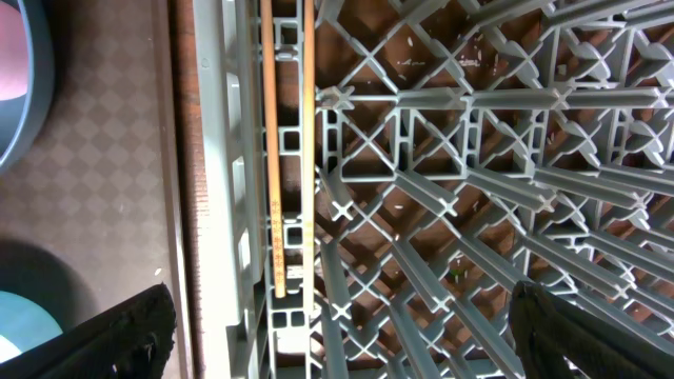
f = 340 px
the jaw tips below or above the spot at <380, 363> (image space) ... above
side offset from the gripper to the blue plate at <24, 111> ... left: 160 mm
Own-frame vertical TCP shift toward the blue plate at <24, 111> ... up
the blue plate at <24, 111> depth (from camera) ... 174 mm
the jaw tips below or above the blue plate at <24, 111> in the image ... below
